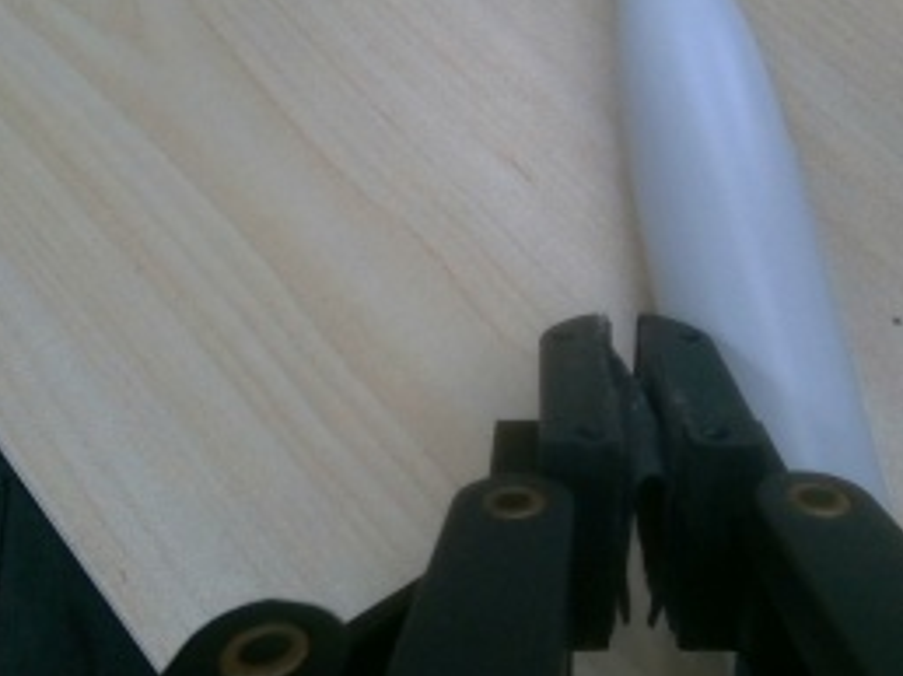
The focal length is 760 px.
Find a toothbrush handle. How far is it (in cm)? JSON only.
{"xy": [719, 169], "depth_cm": 11.8}
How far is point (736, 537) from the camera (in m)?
0.076
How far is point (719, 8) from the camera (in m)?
0.127
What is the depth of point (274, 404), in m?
0.129
